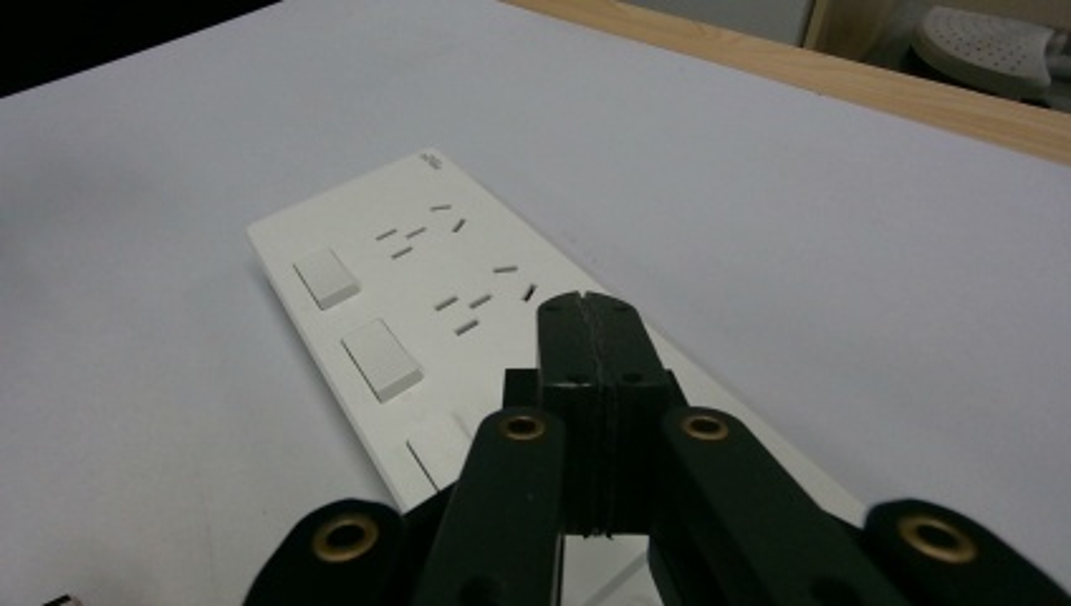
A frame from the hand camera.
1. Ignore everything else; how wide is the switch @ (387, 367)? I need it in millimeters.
13 mm wide.
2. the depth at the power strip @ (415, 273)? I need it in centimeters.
It's about 18.3 cm away.
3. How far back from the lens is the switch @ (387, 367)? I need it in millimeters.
156 mm.
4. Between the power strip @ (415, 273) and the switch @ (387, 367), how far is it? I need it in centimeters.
Straight line: 3.9 cm.
